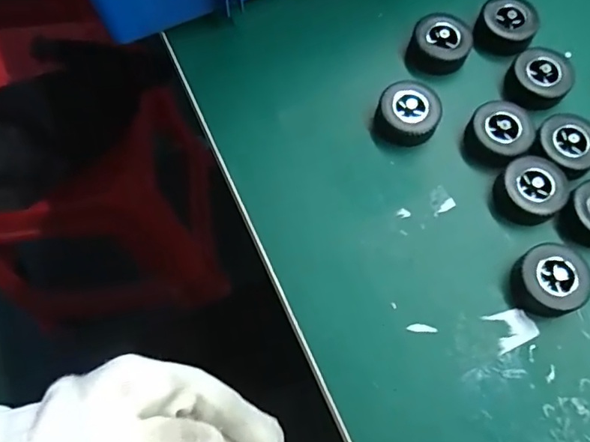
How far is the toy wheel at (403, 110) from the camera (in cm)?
32.1
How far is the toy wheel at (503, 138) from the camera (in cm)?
32.0
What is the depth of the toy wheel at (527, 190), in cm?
30.6
